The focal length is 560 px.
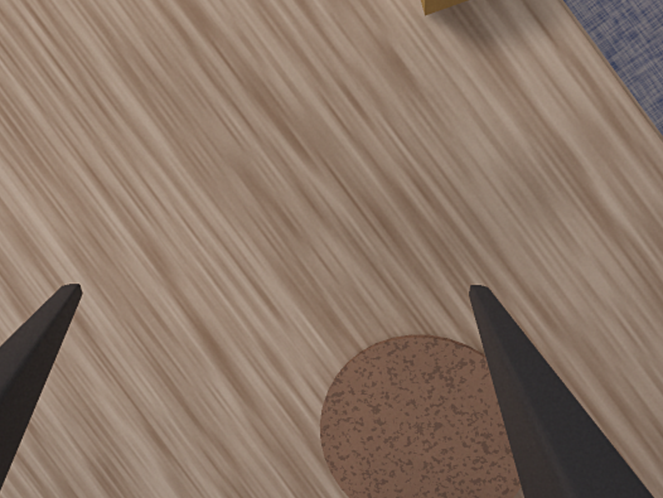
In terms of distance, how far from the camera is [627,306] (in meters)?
0.235

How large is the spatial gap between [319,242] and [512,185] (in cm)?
8.5

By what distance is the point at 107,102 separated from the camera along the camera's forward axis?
0.258m

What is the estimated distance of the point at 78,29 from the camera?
10.00 inches

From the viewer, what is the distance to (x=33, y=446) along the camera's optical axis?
11.71 inches

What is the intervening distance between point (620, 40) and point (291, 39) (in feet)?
2.549

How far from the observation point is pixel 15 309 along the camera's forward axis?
0.285 metres

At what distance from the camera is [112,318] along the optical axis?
27.6 cm

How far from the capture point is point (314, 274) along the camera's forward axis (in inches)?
10.04

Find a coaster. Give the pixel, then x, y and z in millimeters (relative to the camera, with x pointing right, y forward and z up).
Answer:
[419, 435], at (39, 256, -84)

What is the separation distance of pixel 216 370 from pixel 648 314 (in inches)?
7.55

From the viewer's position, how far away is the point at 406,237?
24.5 cm

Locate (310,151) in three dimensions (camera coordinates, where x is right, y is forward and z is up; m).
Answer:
(-0.009, 0.246, 0.043)

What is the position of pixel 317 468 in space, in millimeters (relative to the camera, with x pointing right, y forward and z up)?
(-7, 271, -105)
